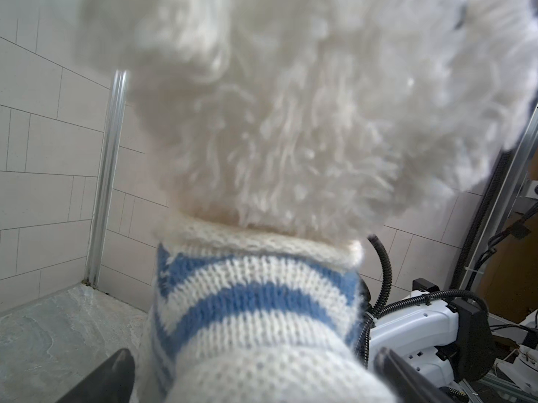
To aim the arm at the fluffy white plush teddy bear @ (327,103), jog it 0.020 meters right and 0.084 meters up.
The forward offset of the fluffy white plush teddy bear @ (327,103) from the gripper's fingertips along the tool axis is 0.008 meters.
